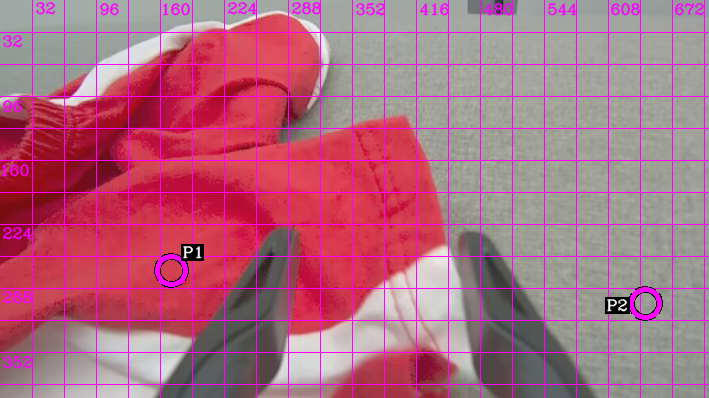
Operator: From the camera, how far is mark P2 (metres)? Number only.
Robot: 0.146
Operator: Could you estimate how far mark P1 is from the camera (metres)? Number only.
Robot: 0.152
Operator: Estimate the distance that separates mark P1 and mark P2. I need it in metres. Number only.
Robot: 0.147
